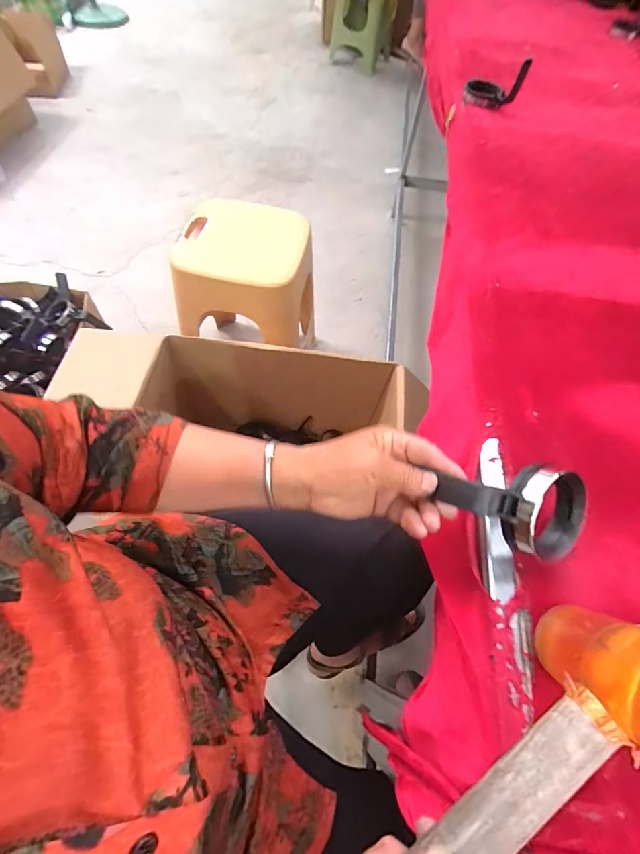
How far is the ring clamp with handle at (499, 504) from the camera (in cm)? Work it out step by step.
Edges: (436, 488), (584, 522)
True size parallel to the image plane ≈ 11.5 cm
Size in pixels = √((584 - 436)² + (522 - 488)²) = 152 px
Focal length ≈ 390 px
Depth = focal length · true size / size in pixels = 390 · 11.5 / 152 = 29.5 cm
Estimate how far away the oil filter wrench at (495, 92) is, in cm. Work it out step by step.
Edges: (463, 91), (531, 65)
True size parallel to the image plane ≈ 13.6 cm
Size in pixels = √((531 - 463)² + (91 - 65)²) = 73 px
Depth = focal length · true size / size in pixels = 390 · 13.6 / 73 = 72.7 cm
